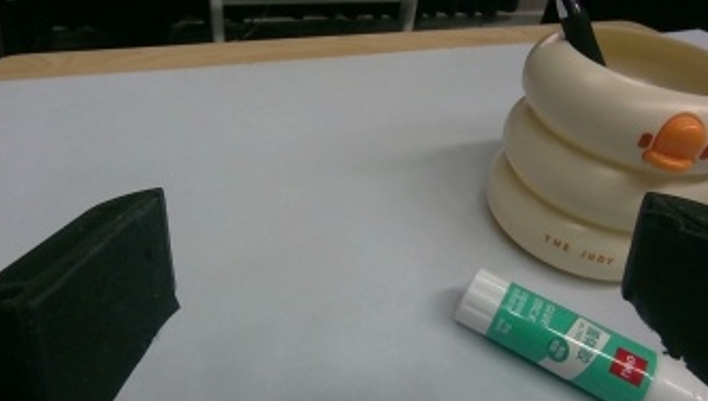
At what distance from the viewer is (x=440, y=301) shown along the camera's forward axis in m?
0.211

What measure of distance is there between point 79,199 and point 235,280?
0.329 ft

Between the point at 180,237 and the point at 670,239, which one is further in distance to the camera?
the point at 180,237

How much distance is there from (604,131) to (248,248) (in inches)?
6.48

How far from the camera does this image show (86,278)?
63 millimetres

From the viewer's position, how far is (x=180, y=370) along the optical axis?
0.174m

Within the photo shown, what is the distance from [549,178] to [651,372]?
0.281ft

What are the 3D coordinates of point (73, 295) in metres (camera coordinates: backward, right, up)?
(-0.060, -0.037, -0.012)

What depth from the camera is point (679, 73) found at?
0.230m

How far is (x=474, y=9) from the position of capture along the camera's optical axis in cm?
256.3

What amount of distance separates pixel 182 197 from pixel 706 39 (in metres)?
0.669

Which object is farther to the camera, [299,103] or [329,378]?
[299,103]

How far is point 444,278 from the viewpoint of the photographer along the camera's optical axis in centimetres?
22.3

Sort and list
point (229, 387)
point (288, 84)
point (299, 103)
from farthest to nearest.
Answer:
point (288, 84) → point (299, 103) → point (229, 387)

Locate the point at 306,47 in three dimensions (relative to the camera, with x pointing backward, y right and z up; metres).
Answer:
(-0.468, -0.049, 0.155)

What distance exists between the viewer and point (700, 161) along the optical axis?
175 mm

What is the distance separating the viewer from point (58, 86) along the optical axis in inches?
12.66

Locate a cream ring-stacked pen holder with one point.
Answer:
[630,158]
